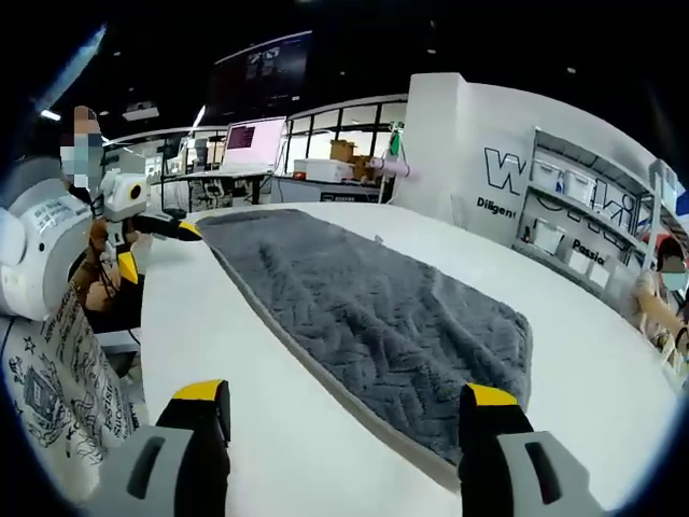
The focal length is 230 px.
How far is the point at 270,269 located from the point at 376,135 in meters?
4.115

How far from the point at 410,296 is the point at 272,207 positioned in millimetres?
655

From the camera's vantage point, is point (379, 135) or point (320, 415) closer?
point (320, 415)

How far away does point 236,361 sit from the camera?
0.170 meters

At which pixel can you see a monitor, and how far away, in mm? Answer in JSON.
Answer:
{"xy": [242, 138], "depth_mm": 830}

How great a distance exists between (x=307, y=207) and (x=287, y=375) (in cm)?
73.4

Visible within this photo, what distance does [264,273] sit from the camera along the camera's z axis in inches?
11.76

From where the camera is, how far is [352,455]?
0.115 meters

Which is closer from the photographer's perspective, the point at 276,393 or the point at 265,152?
the point at 276,393

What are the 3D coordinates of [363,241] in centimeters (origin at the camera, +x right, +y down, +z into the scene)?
(3.9, -7.3, 48.0)

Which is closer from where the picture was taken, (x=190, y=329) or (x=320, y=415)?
(x=320, y=415)

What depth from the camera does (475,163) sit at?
7.014 feet

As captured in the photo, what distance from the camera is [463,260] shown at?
526 millimetres

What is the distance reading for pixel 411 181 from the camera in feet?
8.664

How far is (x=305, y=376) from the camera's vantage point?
6.78 inches

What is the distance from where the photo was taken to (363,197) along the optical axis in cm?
265.9

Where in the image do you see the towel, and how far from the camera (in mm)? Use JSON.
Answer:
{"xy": [366, 312], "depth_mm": 241}

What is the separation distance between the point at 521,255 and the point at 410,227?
0.550 metres

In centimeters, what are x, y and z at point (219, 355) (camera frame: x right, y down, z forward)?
(-11.1, 7.1, 17.0)
